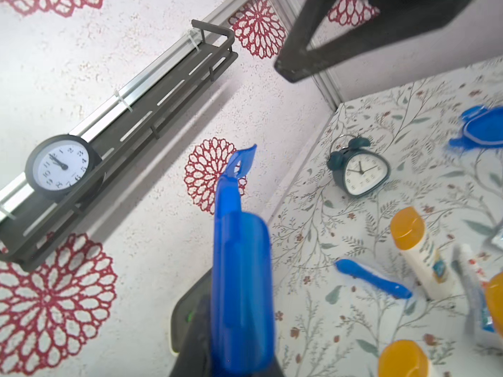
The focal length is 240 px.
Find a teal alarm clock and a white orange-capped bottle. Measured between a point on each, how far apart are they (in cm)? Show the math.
Teal alarm clock: pixel (360, 169), depth ≈ 43.3 cm
White orange-capped bottle: pixel (415, 245), depth ≈ 25.2 cm
Offset across the image ≈ 8.5 cm
Depth offset = 43.3 - 25.2 = 18.1 cm
Distance = sqrt(offset across the image^2 + depth offset^2) = sqrt(8.5^2 + 18.1^2) = 20.0 cm
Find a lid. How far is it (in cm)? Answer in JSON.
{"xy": [403, 362], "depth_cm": 19.1}
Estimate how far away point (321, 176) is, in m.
0.597
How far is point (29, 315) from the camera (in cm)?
35.3
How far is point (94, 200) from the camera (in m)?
0.332
